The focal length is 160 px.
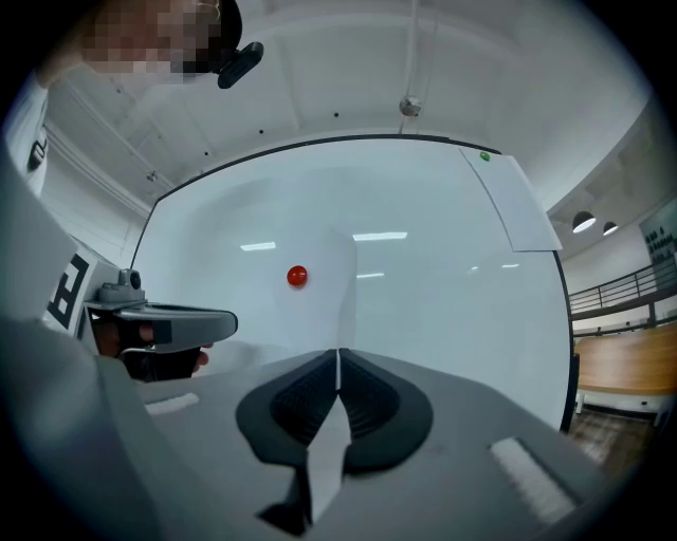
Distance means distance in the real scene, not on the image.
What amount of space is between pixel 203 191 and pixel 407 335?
0.546 metres

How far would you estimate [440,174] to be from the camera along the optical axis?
0.262 metres

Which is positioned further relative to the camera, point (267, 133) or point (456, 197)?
point (267, 133)

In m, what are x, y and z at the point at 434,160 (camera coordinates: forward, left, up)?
(0.278, -0.207, 0.240)

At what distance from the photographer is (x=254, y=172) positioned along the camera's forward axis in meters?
0.313

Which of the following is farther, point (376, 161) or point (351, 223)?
point (376, 161)

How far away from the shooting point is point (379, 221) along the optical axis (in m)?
0.238

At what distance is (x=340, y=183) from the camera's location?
0.891 feet

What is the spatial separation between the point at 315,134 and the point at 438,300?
7.740 feet

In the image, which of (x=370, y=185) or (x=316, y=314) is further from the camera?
(x=370, y=185)

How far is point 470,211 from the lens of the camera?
0.231m

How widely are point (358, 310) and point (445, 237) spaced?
0.176 meters

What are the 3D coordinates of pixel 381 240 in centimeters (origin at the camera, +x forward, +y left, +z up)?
(22.7, -6.2, 4.3)

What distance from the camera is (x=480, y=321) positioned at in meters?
0.176

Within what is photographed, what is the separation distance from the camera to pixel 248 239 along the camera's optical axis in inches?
9.94

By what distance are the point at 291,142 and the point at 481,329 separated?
251.6 cm

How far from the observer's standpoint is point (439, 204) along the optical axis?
0.787 ft

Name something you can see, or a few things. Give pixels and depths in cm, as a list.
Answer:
- magnet (297, 276): 21.1 cm
